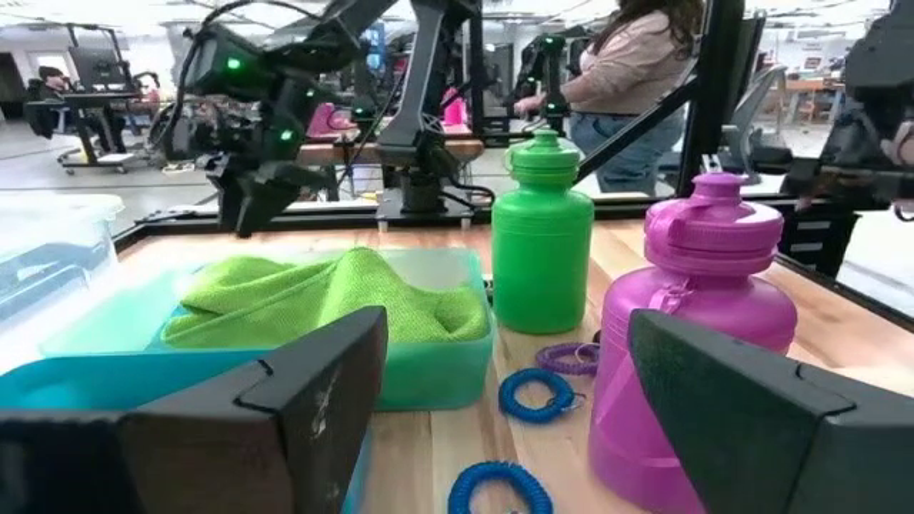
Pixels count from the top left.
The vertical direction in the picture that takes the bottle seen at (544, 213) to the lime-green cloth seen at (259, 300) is down.
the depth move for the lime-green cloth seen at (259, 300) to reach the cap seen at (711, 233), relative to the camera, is closer
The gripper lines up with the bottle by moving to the right.
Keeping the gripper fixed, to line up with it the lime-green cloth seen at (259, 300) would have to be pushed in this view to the right.
